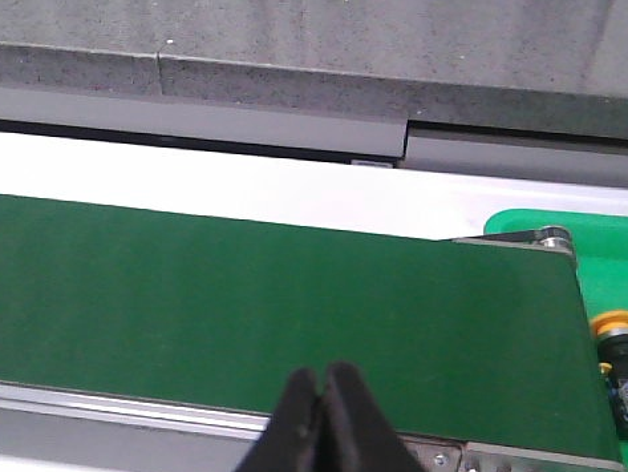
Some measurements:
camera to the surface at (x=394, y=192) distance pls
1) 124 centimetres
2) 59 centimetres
2)
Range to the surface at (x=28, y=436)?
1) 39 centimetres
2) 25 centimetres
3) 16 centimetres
1)
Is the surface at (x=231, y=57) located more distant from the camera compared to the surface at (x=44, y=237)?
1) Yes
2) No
1)
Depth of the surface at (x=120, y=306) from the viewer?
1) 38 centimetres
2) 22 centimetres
1)
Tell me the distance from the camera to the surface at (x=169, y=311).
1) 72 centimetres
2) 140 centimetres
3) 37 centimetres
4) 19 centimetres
3)
